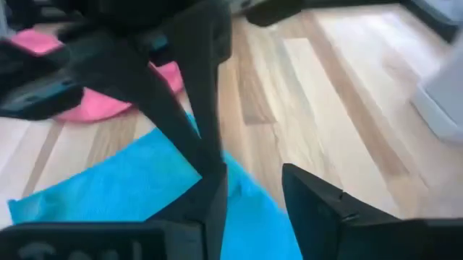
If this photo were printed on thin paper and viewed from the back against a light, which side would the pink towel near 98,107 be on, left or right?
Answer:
Right.
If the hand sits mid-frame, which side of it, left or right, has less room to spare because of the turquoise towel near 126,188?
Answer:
Left.
